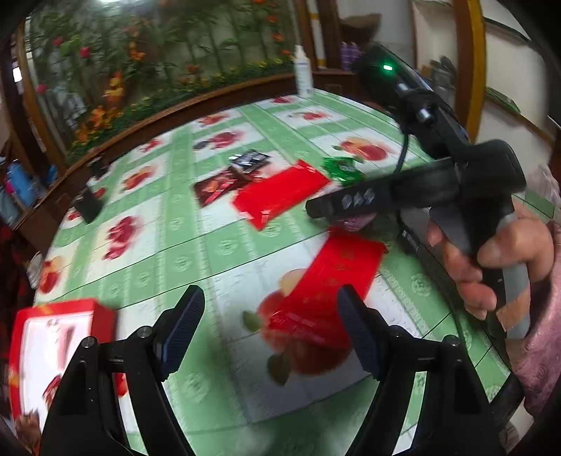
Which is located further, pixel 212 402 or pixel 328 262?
pixel 328 262

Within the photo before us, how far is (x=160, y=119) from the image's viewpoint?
39.20 inches

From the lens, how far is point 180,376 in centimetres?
13.2

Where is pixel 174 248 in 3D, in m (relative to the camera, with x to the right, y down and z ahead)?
(-0.110, 0.020, 0.230)

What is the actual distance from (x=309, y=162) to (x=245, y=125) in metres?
0.239

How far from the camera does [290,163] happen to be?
0.999 feet

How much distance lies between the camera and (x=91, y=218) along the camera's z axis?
316 mm

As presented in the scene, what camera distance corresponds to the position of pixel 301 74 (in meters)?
0.505

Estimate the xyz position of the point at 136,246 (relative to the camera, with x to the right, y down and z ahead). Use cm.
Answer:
(-17.5, 2.1, 24.5)

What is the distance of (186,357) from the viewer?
0.472ft

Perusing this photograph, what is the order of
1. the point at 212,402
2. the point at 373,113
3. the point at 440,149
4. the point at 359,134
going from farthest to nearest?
the point at 373,113 > the point at 359,134 > the point at 212,402 > the point at 440,149

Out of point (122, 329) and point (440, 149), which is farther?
point (122, 329)

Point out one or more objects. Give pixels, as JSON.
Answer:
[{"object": "red-and-white box", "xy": [53, 354]}]

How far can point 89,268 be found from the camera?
9.16 inches

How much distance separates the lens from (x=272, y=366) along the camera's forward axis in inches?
5.22

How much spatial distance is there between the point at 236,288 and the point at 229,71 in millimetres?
1351

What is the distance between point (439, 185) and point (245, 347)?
0.531ft

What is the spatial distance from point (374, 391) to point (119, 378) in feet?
0.706
